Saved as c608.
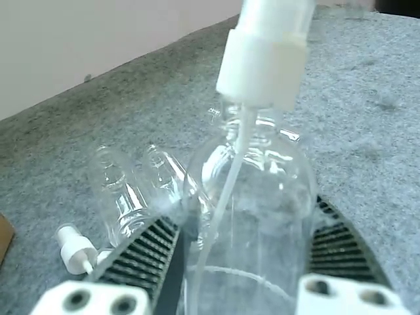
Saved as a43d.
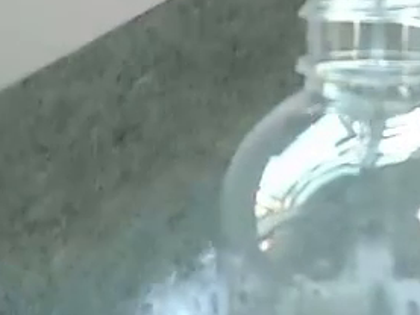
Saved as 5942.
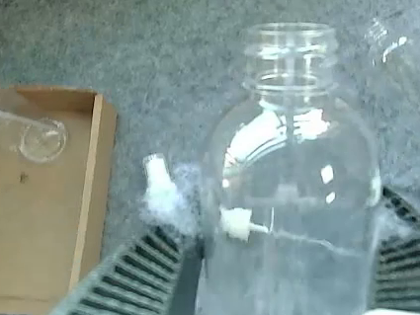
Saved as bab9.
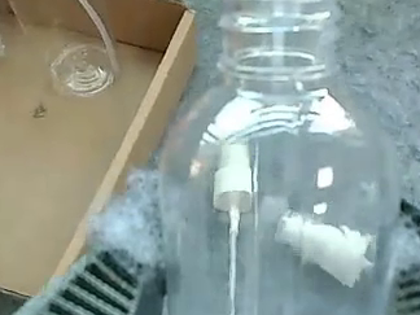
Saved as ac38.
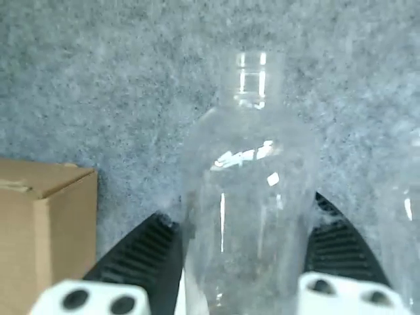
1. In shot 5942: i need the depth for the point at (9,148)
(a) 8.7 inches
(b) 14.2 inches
b
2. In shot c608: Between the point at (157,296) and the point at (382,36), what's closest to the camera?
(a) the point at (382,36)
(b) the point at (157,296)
b
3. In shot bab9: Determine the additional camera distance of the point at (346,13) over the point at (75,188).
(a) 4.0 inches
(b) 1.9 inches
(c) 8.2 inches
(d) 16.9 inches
b
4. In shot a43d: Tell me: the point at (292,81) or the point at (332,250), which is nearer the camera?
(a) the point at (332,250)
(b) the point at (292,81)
a
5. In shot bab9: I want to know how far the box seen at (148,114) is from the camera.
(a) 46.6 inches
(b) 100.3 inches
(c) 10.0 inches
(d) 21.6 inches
c
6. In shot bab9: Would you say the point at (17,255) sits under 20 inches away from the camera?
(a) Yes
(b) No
a
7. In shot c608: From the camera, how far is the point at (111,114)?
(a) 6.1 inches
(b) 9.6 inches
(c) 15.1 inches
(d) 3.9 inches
c
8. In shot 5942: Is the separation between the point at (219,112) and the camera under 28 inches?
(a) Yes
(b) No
a
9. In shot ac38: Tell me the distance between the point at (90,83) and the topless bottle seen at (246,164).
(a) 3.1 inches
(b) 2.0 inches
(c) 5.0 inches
a
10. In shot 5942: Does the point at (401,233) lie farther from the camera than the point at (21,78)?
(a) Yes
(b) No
b
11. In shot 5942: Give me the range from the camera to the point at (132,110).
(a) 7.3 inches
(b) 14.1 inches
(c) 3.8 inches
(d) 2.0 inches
b
